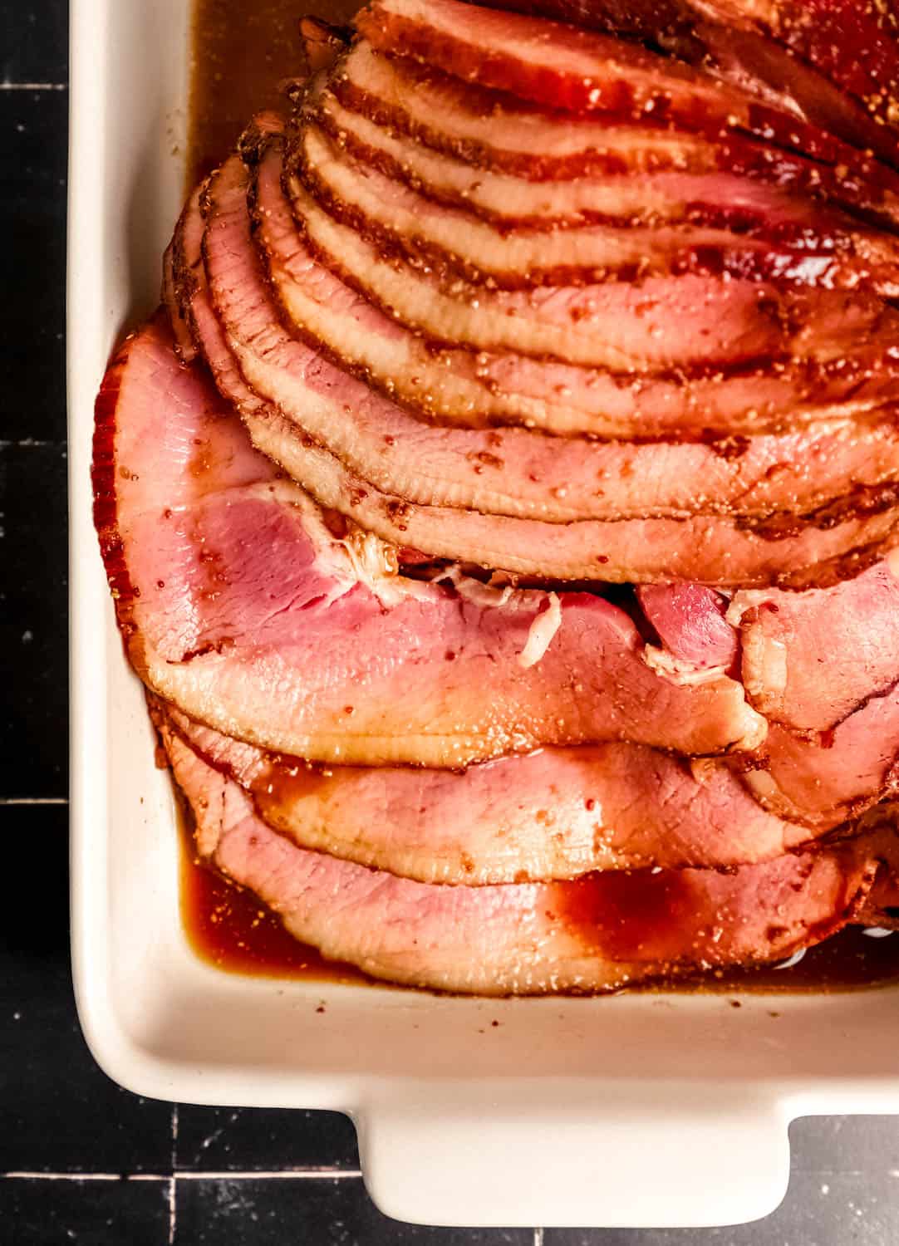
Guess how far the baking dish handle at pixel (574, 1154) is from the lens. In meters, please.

0.41 meters

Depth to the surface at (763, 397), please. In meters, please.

0.37 meters

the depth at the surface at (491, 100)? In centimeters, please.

37 centimeters

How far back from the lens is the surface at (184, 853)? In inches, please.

18 inches

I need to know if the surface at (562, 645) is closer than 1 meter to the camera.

yes

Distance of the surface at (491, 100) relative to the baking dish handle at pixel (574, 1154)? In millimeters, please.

247 millimeters

